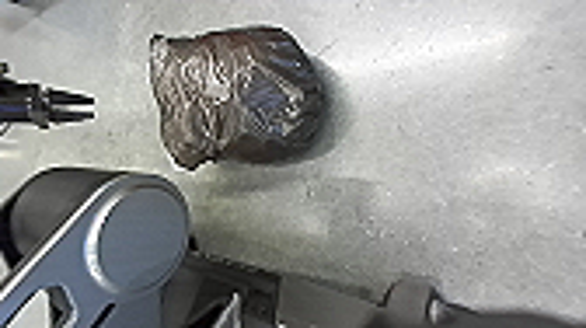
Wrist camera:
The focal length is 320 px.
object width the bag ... 31.2 cm
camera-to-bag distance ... 52.6 cm
